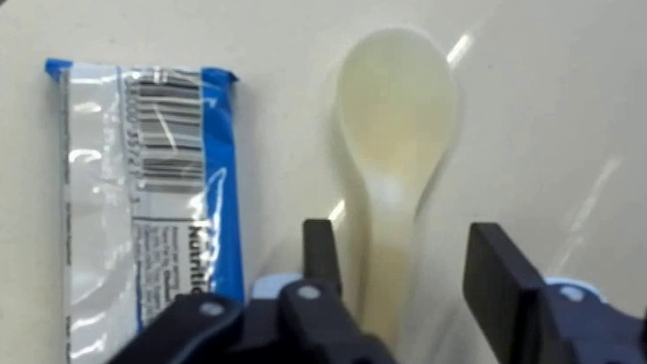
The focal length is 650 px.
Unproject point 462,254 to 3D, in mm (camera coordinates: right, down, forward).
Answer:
(40, 21, 190)

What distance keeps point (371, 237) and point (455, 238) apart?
2.7 cm

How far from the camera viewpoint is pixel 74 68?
0.510 feet

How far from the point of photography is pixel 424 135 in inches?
7.76

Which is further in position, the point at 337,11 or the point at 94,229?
the point at 337,11

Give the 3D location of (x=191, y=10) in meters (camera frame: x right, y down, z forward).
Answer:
(-0.038, -0.050, 0.187)

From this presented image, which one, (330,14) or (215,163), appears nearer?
(215,163)

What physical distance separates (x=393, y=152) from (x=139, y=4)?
0.085 meters

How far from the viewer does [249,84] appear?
0.186 m

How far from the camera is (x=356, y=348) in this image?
0.100 meters

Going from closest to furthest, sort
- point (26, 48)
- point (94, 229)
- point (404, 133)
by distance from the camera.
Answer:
1. point (94, 229)
2. point (26, 48)
3. point (404, 133)

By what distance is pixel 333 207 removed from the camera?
18.3 centimetres

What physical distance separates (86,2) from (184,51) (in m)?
0.030

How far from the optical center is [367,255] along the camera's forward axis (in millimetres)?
180

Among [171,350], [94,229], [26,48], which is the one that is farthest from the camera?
[26,48]

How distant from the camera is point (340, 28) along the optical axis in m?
0.200

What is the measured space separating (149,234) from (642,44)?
0.186 m

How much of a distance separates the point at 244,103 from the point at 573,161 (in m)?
0.107

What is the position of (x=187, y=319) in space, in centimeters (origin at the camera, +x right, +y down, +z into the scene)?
(-2.4, 2.4, 11.3)

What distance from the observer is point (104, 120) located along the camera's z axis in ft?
0.497

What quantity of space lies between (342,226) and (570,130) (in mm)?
87

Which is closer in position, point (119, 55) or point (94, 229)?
point (94, 229)

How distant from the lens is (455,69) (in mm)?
209
